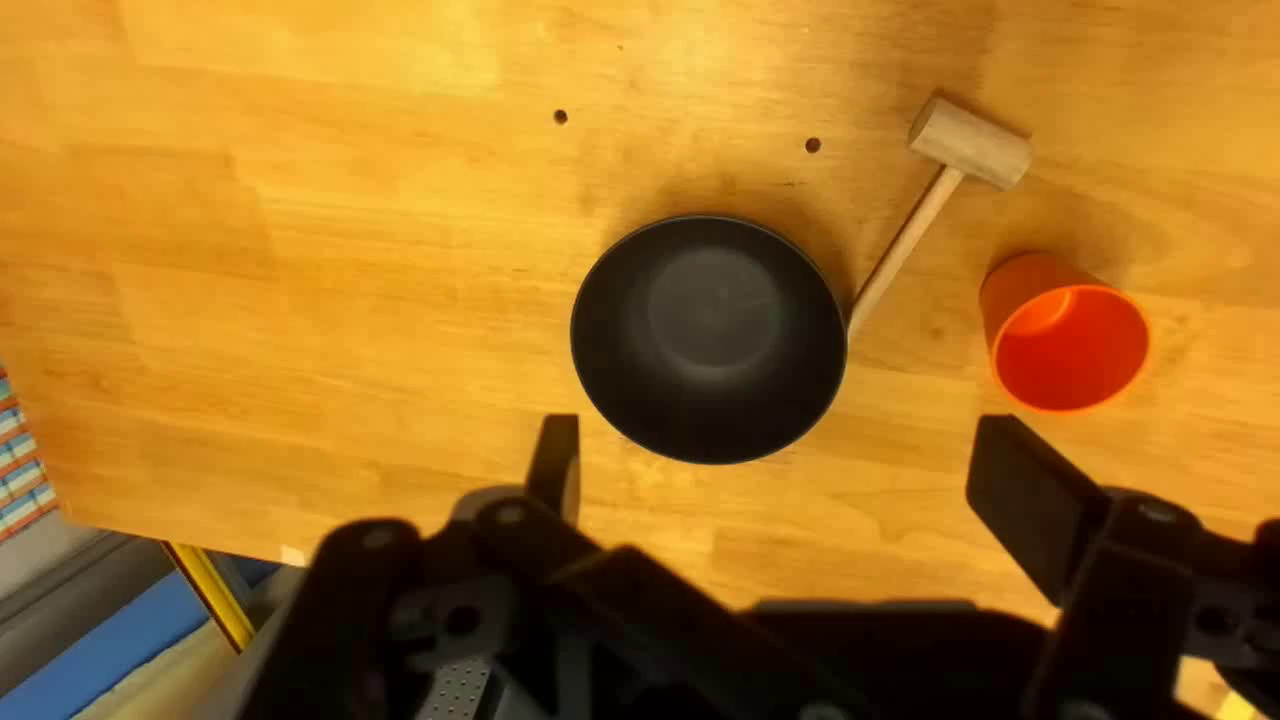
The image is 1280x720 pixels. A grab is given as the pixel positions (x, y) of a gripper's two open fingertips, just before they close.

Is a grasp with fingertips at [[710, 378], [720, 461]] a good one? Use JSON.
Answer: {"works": true}

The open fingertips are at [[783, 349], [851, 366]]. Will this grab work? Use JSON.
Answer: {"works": true}

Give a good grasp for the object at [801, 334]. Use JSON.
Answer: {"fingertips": [[758, 353], [876, 353]]}

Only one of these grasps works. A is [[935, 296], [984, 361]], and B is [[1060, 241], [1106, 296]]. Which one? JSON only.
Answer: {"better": "B", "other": "slips"}

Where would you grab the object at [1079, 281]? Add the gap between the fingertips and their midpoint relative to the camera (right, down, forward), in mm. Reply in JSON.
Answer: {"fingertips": [[1008, 250], [1058, 317]], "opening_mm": 51, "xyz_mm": [218, -44, 412]}

